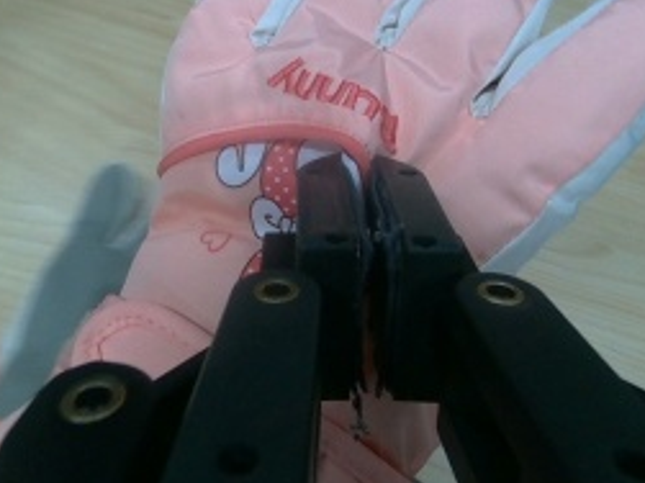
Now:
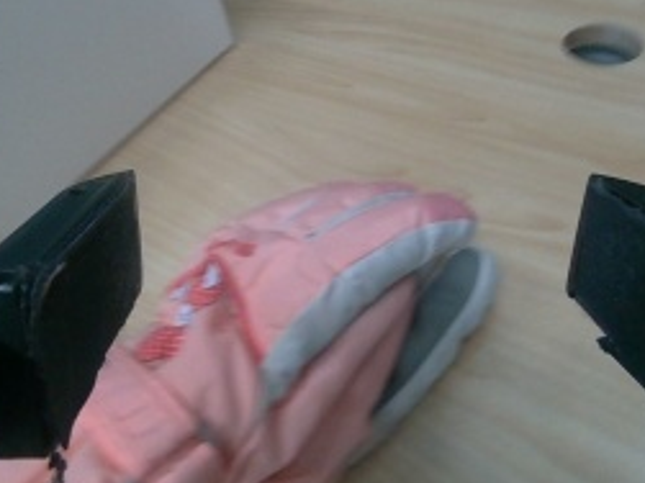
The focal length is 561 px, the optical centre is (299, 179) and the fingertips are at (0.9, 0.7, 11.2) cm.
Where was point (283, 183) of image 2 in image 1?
[100, 129]
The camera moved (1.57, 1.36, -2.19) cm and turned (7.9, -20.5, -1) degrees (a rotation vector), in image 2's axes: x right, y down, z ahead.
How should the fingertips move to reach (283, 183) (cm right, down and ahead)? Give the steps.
In image 1: (100, 129)
Lens distortion: small
Corrected for the turn = (100, 129) rotated by (-7.9, 20.5, 1) degrees = (309, 206)
Disparity in x = 309 - 283 = 26 px
Pixels from centre = 309 - 299 = 10 px
Depth = (focal length * move right - pixels from centre * move ahead) / disparity = (561 * 1.57 - 10 * (-2.19)) / 26 = (880.77 - (-21.9)) / 26 = 902.67 / 26 = 34.7 cm
Right of the camera = (x - centre x) * depth / focal length = (283 - 299) * 34.7 / 561 = -1.0 cm
Down from the camera = (y - centre y) * depth / focal length = (183 - 179) * 34.7 / 561 = 0.2 cm
From the fingertips = (right, down, depth) - fingertips = (-1.0, 0.2, 34.7) - (0.9, 0.7, 11.2) = (-1.9, -0.5, 23.5) cm
Between the fingers? no
